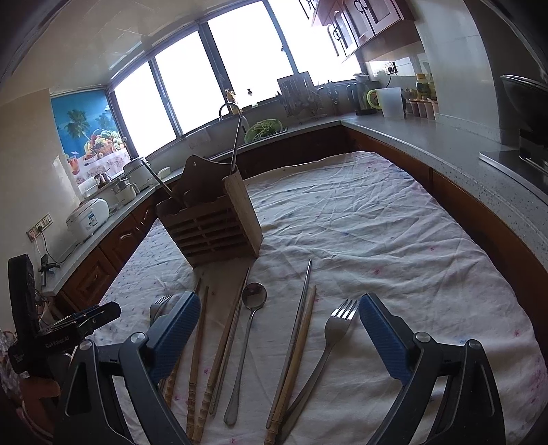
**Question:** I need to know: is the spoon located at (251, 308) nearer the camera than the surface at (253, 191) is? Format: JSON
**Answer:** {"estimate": true}

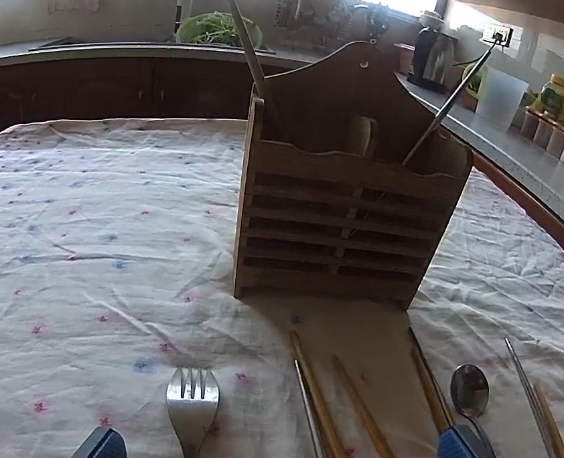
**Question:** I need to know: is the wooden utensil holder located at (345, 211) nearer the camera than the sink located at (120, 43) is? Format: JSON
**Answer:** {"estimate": true}

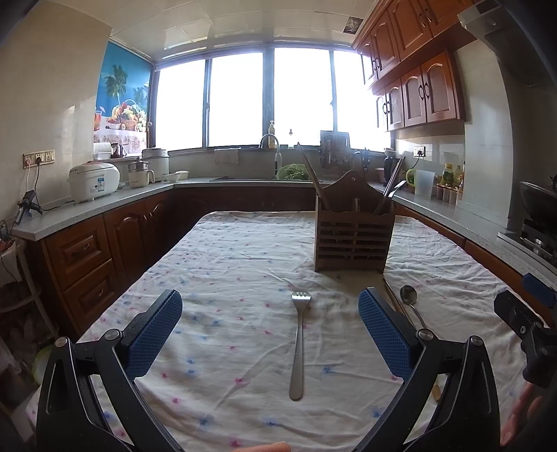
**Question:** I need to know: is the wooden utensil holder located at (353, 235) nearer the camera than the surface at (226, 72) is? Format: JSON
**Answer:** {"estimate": true}

